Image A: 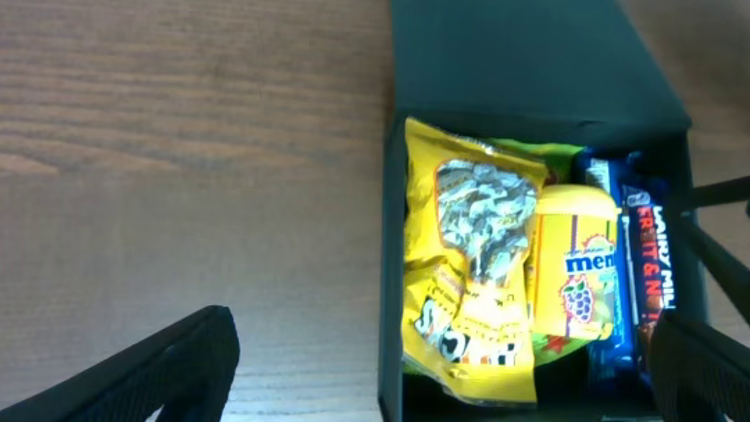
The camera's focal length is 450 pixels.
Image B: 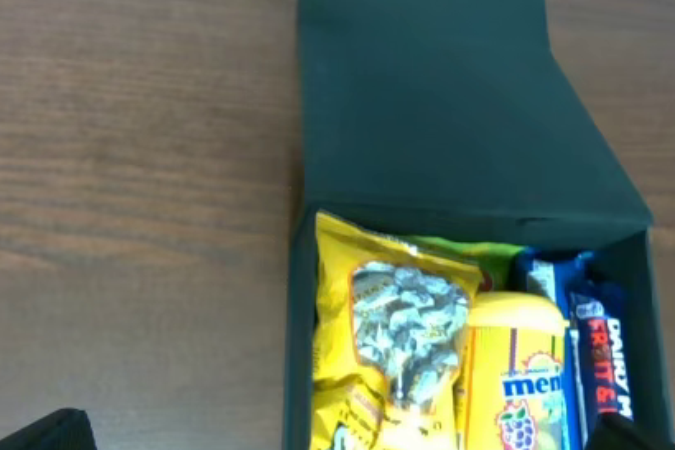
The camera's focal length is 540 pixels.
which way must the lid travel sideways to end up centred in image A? left
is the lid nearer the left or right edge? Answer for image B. right
